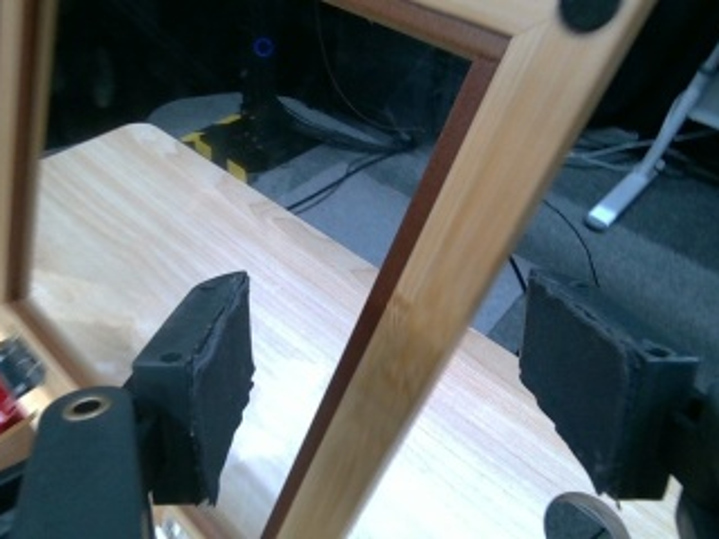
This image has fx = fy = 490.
How far do you reckon pixel (x=616, y=84) is from pixel (x=12, y=322)? Measure in centimeters.
approx. 201.6 cm

Between pixel (x=12, y=322) and pixel (x=616, y=84), which is nearer the lens?
pixel (x=12, y=322)

Need depth of pixel (x=46, y=315) from the camera. Measure in centimeters.
approx. 24.4 cm

Quick one: depth of pixel (x=484, y=414)? Measure in centimeters.
approx. 33.0 cm

Pixel (x=484, y=414) to pixel (x=614, y=140), how far? Measure in centimeters.
approx. 183.3 cm

What's the camera's distance to pixel (x=679, y=149)? Measure in centimeters.
approx. 179.6 cm

